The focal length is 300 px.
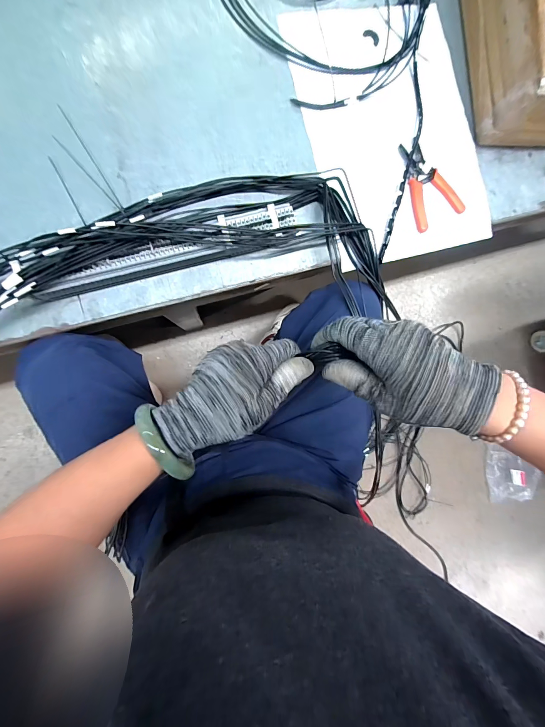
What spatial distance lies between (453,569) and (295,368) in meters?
1.220

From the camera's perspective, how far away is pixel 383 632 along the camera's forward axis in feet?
0.533

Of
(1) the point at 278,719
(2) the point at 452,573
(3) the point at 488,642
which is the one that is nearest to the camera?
(1) the point at 278,719

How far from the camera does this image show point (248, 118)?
1.559ft

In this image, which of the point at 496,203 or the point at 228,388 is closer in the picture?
the point at 228,388

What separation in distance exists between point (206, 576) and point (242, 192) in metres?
0.486

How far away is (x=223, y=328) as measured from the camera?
899mm

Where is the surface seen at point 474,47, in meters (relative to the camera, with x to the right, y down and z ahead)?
(0.358, -0.559, 0.533)

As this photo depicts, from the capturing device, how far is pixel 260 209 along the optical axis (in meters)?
0.426

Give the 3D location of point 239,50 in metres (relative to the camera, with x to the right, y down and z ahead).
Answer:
(-0.053, -0.498, 0.479)

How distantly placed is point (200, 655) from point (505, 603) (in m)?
1.366

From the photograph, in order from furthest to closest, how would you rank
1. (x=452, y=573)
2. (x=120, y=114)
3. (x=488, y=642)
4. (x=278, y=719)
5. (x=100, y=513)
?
(x=452, y=573), (x=120, y=114), (x=100, y=513), (x=488, y=642), (x=278, y=719)

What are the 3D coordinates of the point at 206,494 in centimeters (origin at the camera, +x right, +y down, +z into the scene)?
(-8.2, 16.2, 37.1)

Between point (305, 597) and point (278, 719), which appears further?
point (305, 597)

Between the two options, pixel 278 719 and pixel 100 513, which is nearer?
pixel 278 719

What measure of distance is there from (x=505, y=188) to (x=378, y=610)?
2.358 ft

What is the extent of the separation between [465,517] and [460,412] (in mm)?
1085

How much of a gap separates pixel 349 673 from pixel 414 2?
907 millimetres

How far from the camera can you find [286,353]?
0.834 feet

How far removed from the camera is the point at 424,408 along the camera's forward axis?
218 mm

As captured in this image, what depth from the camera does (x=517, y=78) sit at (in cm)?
46.9

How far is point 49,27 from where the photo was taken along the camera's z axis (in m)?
0.438

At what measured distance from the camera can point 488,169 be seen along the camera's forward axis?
0.554m
